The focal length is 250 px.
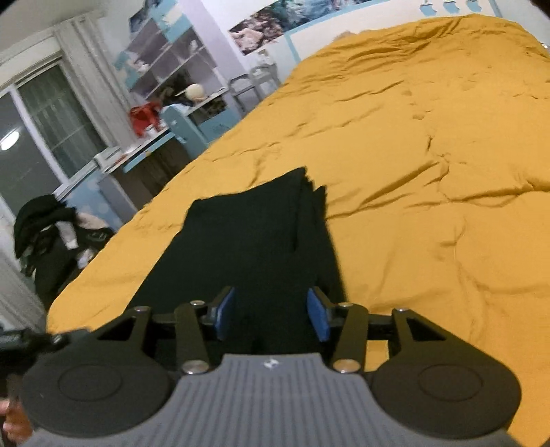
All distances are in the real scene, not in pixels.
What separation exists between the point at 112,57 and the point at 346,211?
311.5 centimetres

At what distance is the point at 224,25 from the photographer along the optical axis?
1.639m

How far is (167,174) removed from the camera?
8.529 ft

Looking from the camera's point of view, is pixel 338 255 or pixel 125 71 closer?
pixel 338 255

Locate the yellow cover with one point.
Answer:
[430, 206]

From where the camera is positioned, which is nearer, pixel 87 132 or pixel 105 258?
pixel 105 258

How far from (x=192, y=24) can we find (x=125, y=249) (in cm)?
191.8

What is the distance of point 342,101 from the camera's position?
775 mm

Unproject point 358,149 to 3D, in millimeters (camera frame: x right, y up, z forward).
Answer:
(149, 138, 411)

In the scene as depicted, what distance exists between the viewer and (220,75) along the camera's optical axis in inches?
69.90

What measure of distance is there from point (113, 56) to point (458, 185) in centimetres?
319.6

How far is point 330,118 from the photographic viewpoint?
0.652 metres

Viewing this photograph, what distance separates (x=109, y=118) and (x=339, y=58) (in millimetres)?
2265

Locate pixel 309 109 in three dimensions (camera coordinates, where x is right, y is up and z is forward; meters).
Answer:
(0.136, 0.437, 0.861)

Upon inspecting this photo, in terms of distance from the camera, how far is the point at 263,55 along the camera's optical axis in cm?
174.0

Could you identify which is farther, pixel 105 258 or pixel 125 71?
pixel 125 71

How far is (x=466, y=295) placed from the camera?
0.465 feet

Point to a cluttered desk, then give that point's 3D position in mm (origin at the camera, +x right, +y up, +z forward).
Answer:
(144, 148), at (-1094, 695, 1947)

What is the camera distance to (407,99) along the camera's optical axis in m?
0.520
